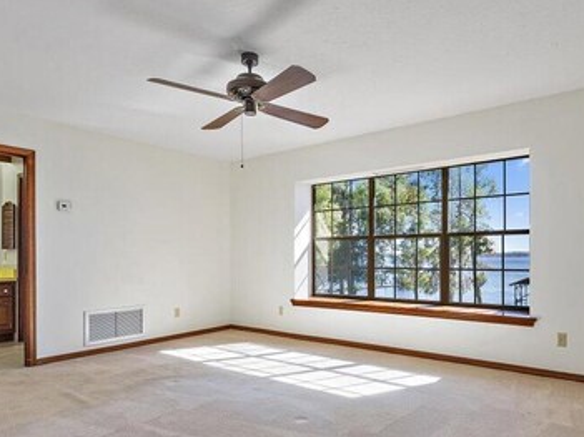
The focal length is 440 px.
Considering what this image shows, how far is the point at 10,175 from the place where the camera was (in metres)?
6.72

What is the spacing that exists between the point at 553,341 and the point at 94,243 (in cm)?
488

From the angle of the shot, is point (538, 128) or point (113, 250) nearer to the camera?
point (538, 128)

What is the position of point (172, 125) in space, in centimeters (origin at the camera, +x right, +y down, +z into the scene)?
(-124, -97, 500)

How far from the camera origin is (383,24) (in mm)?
2776

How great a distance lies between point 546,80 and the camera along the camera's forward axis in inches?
139

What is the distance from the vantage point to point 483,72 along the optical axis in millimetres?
3399

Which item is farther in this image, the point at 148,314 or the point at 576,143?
the point at 148,314

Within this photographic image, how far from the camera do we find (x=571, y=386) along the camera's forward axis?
133 inches

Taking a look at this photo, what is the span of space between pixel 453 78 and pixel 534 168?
1.18m

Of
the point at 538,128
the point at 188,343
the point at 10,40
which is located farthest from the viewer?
the point at 188,343

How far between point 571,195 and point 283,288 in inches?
142

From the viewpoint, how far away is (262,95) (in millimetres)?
3060

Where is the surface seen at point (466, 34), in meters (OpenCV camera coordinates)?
(1.13, -1.16, 2.84)

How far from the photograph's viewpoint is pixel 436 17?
267cm

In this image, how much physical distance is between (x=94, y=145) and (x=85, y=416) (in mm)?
3209

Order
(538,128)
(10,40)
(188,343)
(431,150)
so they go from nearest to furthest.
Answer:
1. (10,40)
2. (538,128)
3. (431,150)
4. (188,343)

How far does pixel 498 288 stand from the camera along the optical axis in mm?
4274

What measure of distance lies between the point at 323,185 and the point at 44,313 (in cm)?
353

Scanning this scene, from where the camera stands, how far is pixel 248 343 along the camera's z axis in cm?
553

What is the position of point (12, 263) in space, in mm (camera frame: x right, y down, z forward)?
(-3963, 691, 6771)

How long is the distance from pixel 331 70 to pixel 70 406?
10.5 feet

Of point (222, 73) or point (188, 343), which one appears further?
point (188, 343)
